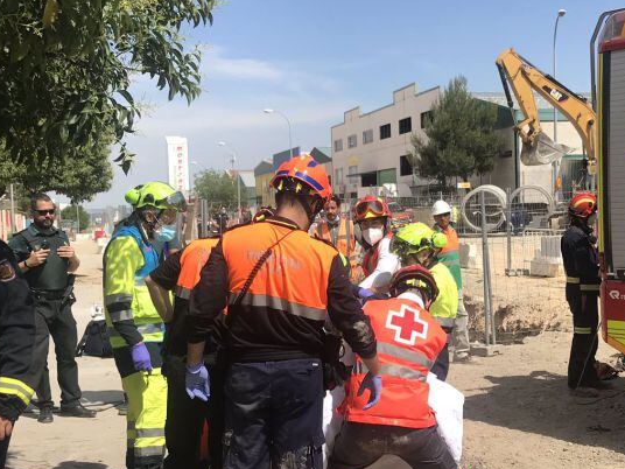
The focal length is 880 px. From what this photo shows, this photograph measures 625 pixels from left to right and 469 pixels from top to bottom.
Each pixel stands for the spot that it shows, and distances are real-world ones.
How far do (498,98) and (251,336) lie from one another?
5696cm

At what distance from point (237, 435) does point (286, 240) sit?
2.82ft

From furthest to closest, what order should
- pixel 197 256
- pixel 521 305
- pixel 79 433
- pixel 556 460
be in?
pixel 521 305, pixel 79 433, pixel 556 460, pixel 197 256

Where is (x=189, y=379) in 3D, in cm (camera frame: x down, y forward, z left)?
(67, 416, 56)

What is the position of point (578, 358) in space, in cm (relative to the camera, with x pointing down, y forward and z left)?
(117, 807, -251)

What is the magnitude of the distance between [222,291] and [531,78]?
28.9 ft

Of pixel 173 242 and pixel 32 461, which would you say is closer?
pixel 32 461

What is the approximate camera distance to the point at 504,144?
54.0 metres

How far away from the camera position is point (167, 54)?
17.7 ft

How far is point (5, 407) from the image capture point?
3.35 meters

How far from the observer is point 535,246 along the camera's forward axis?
71.3 feet

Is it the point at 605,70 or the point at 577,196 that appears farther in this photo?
the point at 577,196

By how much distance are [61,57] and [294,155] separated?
1.41 meters

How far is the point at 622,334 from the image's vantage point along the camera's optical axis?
6395mm

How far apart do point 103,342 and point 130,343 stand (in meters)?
2.81

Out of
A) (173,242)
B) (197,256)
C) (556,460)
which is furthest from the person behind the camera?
(173,242)

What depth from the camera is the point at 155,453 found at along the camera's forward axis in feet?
17.9

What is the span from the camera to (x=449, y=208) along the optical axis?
1063cm

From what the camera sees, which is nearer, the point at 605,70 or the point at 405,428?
the point at 405,428

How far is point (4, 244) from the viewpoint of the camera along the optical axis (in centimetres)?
358

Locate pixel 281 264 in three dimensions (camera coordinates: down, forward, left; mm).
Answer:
(127, 3774, 126)

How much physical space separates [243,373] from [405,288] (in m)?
1.17

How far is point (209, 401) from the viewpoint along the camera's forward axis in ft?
14.9
